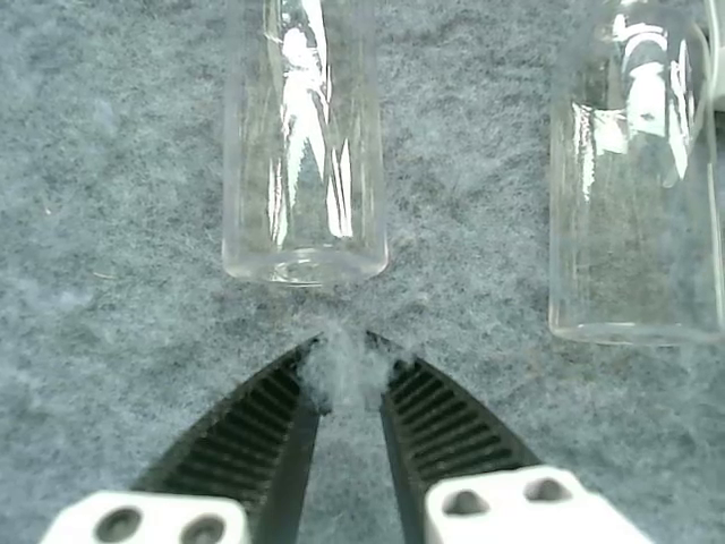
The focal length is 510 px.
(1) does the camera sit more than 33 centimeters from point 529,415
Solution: no
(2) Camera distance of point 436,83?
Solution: About 16.8 centimeters.
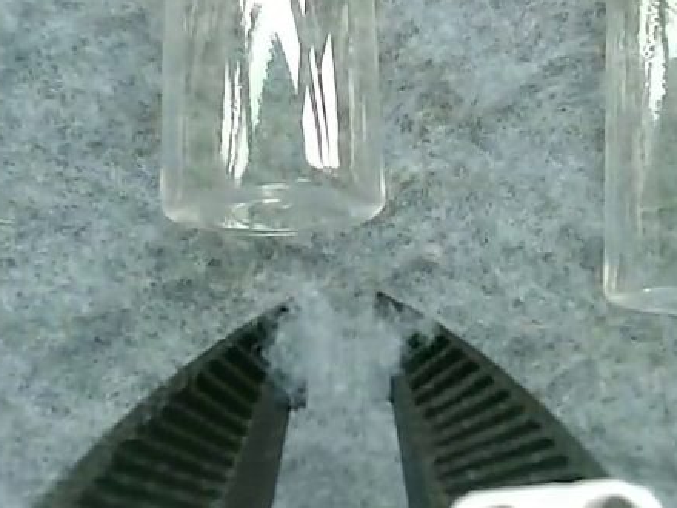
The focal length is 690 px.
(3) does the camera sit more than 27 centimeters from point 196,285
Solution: no
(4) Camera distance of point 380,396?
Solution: About 14.5 centimeters.
